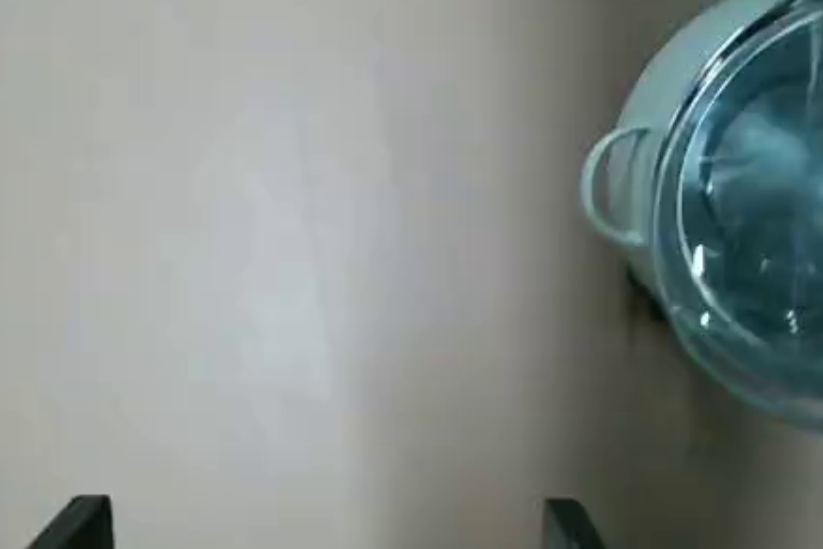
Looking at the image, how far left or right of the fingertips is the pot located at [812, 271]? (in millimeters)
Right: 290 mm.
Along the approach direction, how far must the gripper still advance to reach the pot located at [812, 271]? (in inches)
12.8 in.
